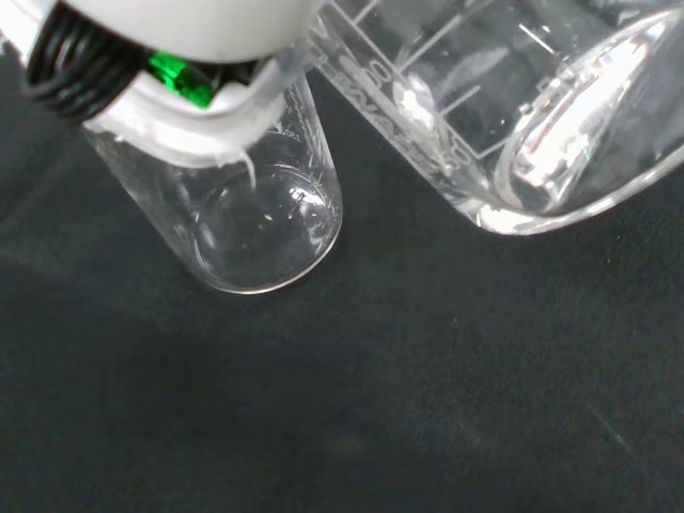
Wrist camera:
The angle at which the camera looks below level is 56°.
